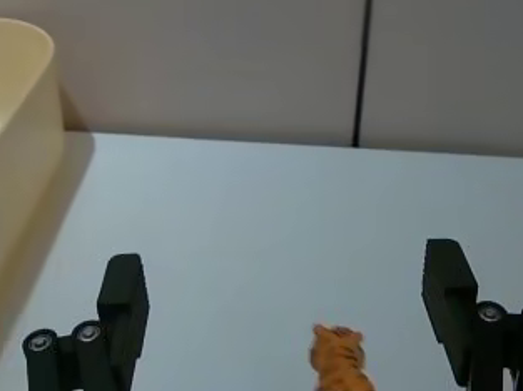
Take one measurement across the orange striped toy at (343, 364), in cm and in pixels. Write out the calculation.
Real size ≈ 2.1 cm
Edges: (311, 364), (365, 364)
Size in pixels = 365 - 311 = 54 px
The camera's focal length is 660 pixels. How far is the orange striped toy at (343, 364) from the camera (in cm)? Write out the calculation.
Distance from the camera = focal length * real size / size in pixels = 660 * 2.1 / 54 = 25.7 cm
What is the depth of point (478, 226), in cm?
38.9
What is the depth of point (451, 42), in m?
0.408
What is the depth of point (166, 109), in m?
0.456
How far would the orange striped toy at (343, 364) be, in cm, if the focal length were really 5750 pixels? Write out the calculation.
Distance from the camera = focal length * real size / size in pixels = 5750 * 2.1 / 54 = 223.6 cm
